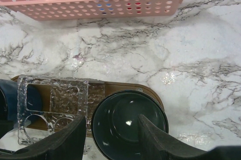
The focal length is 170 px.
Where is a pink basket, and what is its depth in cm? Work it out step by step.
Pixel: (86, 7)
Endpoints: (6, 6), (178, 6)
Apparent size = 178 - 6 = 172 px
Actual size ≈ 26.4 cm
Distance from the camera = focal length · actual size / apparent size = 170 · 26.4 / 172 = 26.1 cm
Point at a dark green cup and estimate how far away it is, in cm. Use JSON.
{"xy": [127, 122], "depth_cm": 27.5}
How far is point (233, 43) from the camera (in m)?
0.275
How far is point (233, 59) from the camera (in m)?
0.275
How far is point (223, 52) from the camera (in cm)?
27.8
